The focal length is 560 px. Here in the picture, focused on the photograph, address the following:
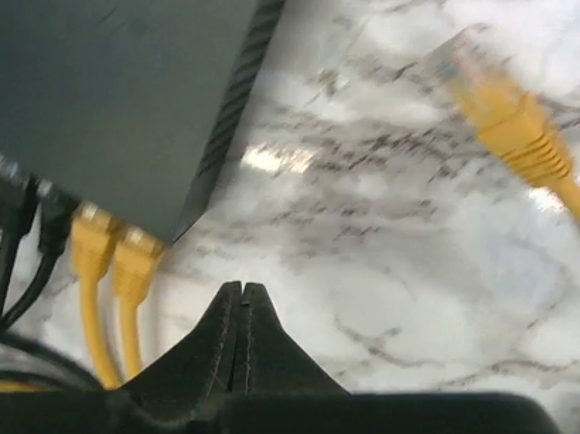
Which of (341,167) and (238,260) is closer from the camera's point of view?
(341,167)

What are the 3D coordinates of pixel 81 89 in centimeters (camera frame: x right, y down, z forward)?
(-5.4, -3.3, 14.1)

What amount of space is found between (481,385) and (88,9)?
15.7 cm

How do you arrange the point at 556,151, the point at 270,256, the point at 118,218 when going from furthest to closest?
the point at 270,256 → the point at 118,218 → the point at 556,151

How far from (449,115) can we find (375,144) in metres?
0.021

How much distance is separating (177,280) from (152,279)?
16 mm

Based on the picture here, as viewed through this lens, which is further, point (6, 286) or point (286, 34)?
point (6, 286)

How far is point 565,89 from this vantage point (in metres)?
0.137

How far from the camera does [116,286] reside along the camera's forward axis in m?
0.180

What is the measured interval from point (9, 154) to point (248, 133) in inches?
2.74

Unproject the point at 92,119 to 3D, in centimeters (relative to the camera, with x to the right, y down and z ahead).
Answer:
(-5.2, -2.6, 14.4)

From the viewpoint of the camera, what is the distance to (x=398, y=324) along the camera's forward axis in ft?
0.576

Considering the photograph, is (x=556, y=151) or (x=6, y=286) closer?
(x=556, y=151)

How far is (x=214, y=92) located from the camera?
0.133 meters

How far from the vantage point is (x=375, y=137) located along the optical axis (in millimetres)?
154

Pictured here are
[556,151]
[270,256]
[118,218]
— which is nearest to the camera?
[556,151]

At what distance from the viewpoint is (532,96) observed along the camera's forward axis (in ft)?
0.458

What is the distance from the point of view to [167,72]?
0.439ft

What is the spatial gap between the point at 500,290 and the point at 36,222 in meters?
0.155

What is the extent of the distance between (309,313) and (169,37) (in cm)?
9.7

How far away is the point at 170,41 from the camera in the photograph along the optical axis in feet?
0.428

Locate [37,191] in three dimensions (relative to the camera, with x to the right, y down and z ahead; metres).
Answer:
(-0.081, -0.008, 0.175)

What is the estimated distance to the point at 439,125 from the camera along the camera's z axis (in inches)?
5.84
